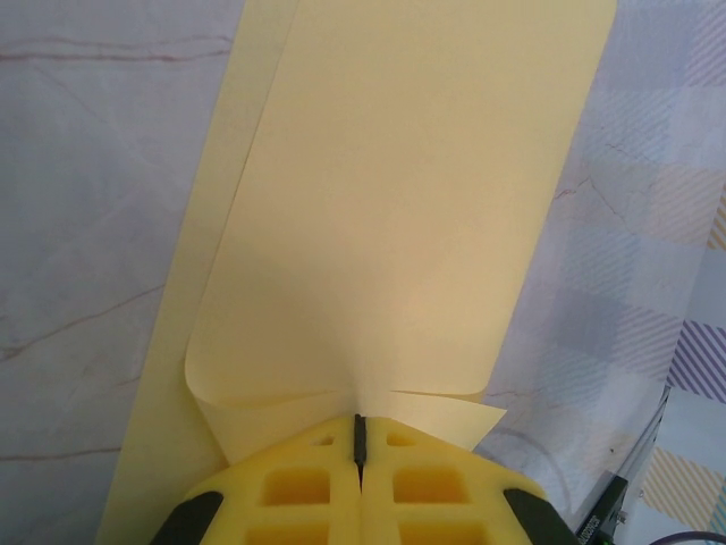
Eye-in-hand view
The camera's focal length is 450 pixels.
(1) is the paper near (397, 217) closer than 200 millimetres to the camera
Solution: Yep
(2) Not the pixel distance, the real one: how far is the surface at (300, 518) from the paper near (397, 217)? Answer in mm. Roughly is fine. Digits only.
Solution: 54
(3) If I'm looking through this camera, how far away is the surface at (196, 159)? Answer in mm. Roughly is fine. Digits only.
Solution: 56
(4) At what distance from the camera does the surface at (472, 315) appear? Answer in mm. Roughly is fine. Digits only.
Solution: 118
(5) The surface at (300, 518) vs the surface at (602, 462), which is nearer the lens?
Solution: surface at (300, 518)
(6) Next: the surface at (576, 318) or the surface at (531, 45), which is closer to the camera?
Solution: surface at (531, 45)
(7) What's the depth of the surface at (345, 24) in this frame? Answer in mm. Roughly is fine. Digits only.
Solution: 68
